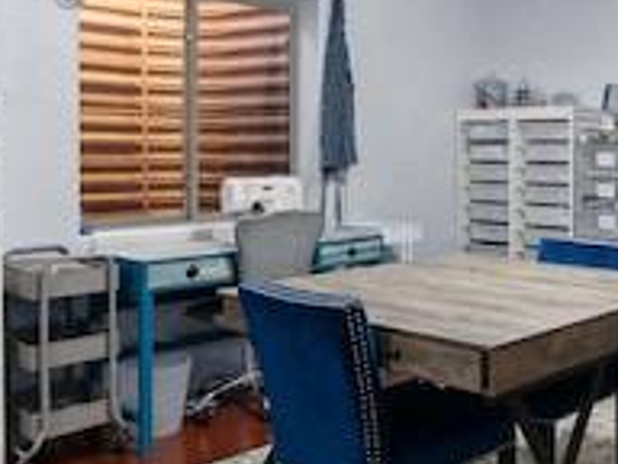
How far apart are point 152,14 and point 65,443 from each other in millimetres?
2008

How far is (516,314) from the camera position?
2.11 metres

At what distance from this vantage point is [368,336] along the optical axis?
1.93 m

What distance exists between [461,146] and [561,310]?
3060 mm

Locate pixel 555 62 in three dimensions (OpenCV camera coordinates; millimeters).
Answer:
(1506, -1035, 4968)

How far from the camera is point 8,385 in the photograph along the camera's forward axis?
3678mm

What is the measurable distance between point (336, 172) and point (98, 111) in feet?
3.98

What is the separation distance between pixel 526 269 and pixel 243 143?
2287mm

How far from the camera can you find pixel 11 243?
3942mm

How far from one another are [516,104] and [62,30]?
249 centimetres

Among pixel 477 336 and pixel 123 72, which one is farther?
pixel 123 72

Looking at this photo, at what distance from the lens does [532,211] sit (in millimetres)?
4685

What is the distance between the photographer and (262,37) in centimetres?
484

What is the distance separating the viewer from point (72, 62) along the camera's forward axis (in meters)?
4.01

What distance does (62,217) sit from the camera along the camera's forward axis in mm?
4027

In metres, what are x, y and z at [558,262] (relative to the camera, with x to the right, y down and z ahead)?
(0.97, 0.12, 3.19)

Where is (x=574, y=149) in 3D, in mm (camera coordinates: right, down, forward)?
(1424, -438, 4349)

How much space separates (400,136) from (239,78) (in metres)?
0.96

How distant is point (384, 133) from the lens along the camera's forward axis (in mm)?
4987
